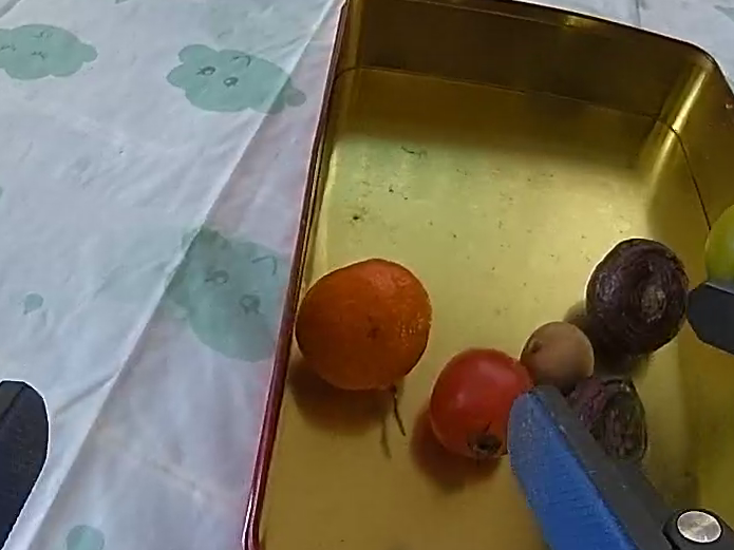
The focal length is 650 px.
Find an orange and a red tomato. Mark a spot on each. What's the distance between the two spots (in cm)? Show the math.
Orange: at (363, 322), depth ≈ 16.9 cm
Red tomato: at (481, 383), depth ≈ 16.7 cm
Difference across the image ≈ 3.7 cm
Depth difference = 16.9 − 16.7 = 0.2 cm
Total distance = √(difference across the image² + depth difference²) = √(3.7² + 0.2²) = 3.7 cm
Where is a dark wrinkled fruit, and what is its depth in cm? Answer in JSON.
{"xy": [639, 288], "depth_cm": 19.0}
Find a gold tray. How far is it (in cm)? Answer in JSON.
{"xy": [492, 146], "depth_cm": 26.5}
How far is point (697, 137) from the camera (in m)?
0.254
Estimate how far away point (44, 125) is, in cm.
27.0
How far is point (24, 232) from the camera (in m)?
0.232
